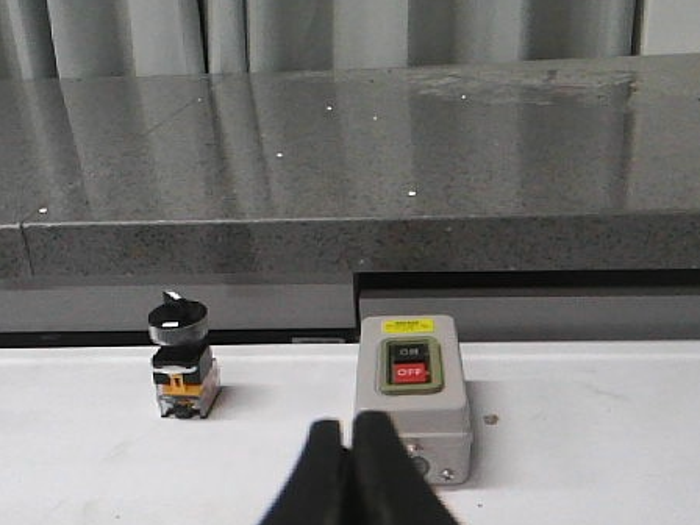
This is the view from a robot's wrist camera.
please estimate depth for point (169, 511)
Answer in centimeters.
Roughly 39 cm.
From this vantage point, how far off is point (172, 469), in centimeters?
That's 42 cm.
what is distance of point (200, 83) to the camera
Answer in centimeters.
I'd say 101 cm.
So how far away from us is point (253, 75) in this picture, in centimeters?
I'd say 104 cm.
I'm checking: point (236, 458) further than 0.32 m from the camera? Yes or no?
Yes.
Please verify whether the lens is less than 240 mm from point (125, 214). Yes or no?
No.
